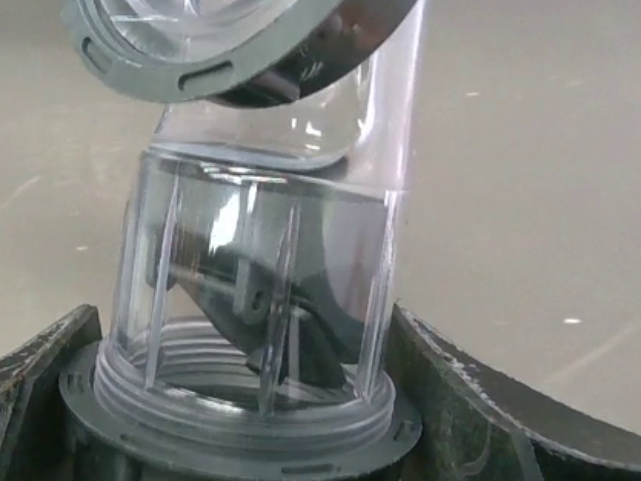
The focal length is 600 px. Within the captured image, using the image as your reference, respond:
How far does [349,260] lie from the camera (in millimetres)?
97

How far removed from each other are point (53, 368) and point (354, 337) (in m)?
0.05

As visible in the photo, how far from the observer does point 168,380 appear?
9.5cm

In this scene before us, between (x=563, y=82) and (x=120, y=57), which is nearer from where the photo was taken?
(x=120, y=57)

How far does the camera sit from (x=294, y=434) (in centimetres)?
9.4

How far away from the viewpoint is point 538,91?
45.8 centimetres

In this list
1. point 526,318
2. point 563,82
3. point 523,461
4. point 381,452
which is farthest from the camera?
point 563,82

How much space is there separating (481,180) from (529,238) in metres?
0.05

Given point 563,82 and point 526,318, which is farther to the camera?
point 563,82

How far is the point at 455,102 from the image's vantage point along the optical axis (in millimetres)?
436

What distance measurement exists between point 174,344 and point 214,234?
0.063 ft

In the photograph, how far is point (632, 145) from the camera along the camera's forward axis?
0.46 m

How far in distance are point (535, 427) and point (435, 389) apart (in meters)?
0.03

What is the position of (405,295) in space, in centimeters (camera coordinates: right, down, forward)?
(5.1, 3.4, 38.0)

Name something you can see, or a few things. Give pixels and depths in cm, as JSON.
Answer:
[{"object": "dark-grey collar", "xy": [232, 458], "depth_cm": 8.9}]

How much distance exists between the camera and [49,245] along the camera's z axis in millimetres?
333

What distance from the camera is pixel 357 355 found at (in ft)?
0.34

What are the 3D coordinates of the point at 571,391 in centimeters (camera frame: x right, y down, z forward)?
(15.5, 9.4, 38.9)
